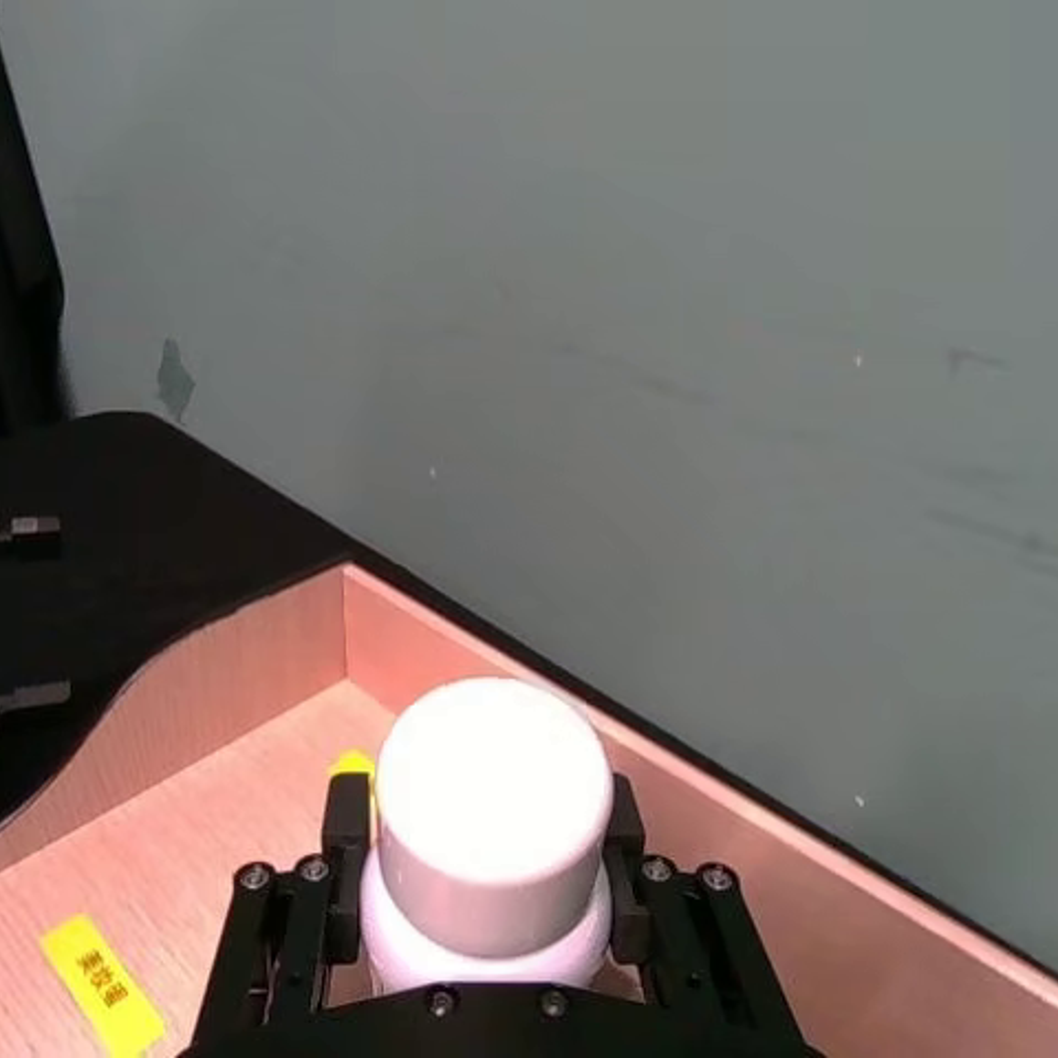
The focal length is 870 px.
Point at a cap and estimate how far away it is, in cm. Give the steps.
Position in the image: (490, 805)
Opposite edges: (494, 677), (494, 957)
Span in pixels = 957 - 677 = 280 px
Actual span: about 4.1 cm
Distance from the camera = focal length * actual span / span in pixels = 870 * 4.1 / 280 = 12.7 cm
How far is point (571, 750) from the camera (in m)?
0.131
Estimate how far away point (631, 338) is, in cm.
40.6
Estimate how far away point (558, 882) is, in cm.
11.8
